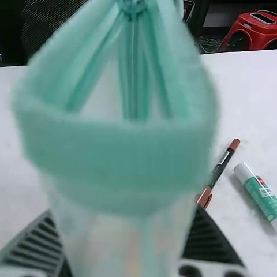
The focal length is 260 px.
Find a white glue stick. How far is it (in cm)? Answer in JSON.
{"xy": [262, 197], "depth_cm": 26.4}
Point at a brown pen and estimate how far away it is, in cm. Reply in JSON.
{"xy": [218, 170], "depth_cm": 29.7}
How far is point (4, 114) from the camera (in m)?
0.362
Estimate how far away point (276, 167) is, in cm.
31.2
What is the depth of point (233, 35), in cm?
128.4
